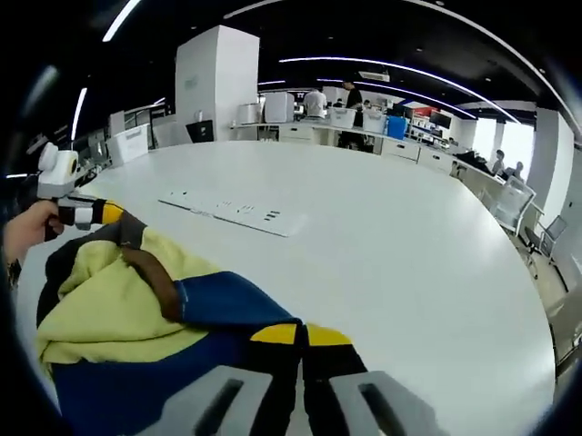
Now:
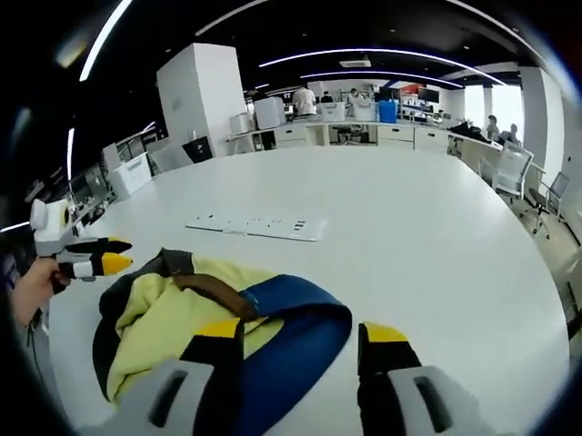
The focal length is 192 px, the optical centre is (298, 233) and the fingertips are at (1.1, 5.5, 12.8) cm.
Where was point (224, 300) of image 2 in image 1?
[156, 288]
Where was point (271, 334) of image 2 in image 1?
[192, 340]
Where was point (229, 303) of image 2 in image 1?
[160, 293]
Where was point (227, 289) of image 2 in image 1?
[164, 275]
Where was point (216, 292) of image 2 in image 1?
[153, 277]
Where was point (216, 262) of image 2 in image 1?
[165, 241]
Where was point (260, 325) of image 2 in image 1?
[183, 328]
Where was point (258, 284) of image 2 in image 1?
[196, 278]
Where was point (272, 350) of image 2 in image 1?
[190, 358]
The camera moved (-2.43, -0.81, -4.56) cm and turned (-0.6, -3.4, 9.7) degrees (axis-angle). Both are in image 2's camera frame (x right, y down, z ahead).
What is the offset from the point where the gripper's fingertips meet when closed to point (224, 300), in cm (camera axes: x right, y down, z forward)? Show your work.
Same point in image 1: (156, 288)
Lens distortion: too large to triangulate
Depth ≈ 18.5 cm
Right of the camera ≈ -8.0 cm
Down from the camera ≈ 7.1 cm
Offset = (right, down, depth) - fingertips = (-8.0, 7.1, 18.5) - (1.1, 5.5, 12.8) = (-9.1, 1.6, 5.7) cm
Would closing now pinch that exact spot? no
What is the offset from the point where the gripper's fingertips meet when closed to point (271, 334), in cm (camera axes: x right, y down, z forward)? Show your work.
Same point in image 1: (192, 340)
Lens distortion: too large to triangulate
Depth ≈ 15.3 cm
Right of the camera ≈ -2.5 cm
Down from the camera ≈ 9.0 cm
Offset = (right, down, depth) - fingertips = (-2.5, 9.0, 15.3) - (1.1, 5.5, 12.8) = (-3.6, 3.5, 2.5) cm
Would closing now pinch that exact spot? no
